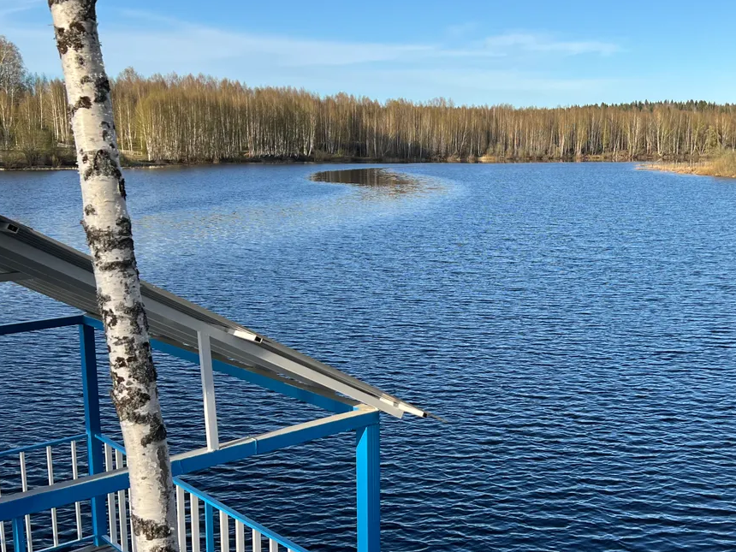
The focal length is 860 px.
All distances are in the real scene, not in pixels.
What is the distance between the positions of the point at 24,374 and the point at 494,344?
11498 millimetres

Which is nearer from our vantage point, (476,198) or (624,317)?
(624,317)

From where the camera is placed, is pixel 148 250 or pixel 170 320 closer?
pixel 170 320

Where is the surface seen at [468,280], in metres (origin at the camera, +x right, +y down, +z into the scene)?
(3.75, 0.17, 31.91)

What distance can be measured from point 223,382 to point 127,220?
16146mm

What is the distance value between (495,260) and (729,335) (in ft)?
47.7

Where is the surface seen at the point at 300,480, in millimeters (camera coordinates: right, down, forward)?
(-1104, 3391, 14237)

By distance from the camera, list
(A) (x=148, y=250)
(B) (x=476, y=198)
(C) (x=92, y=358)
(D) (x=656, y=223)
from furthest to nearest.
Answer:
(B) (x=476, y=198)
(D) (x=656, y=223)
(A) (x=148, y=250)
(C) (x=92, y=358)

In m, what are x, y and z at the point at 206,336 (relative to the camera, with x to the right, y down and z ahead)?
(-1.03, 0.40, 5.63)

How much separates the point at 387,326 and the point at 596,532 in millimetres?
12963

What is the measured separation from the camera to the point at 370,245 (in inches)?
1591

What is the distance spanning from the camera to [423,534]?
12.3 meters

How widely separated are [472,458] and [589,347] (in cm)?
829

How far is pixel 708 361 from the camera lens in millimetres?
20491

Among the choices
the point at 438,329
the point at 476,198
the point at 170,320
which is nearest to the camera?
the point at 170,320

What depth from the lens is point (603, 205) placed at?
62.1m

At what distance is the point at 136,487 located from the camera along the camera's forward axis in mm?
3872

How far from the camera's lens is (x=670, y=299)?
27955 millimetres

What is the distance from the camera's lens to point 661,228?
4650 cm

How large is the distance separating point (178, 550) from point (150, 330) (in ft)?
9.28

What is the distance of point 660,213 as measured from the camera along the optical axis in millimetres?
54538

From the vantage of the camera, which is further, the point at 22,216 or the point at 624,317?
the point at 22,216

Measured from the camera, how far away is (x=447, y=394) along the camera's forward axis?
1832 centimetres
